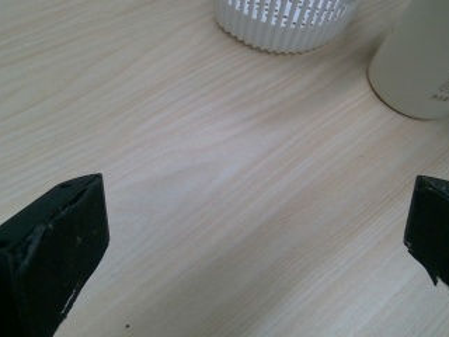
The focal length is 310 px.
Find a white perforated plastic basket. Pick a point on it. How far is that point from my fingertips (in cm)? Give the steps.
Where the fingertips would meet: at (254, 188), depth ~ 11.4 cm
White perforated plastic basket: at (284, 25), depth ~ 24.2 cm
Ahead = object depth - fingertip depth = 24.2 - 11.4 = 12.8 cm
Right of the fingertips ~ 3.4 cm
Down from the fingertips ~ -12.1 cm
Distance = sqrt(ahead**2 + right**2 + down**2) = sqrt(12.8**2 + 3.4**2 + (-12.1)**2) = 17.9 cm
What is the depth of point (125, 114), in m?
0.227
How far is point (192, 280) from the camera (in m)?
0.178
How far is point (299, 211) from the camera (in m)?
0.204
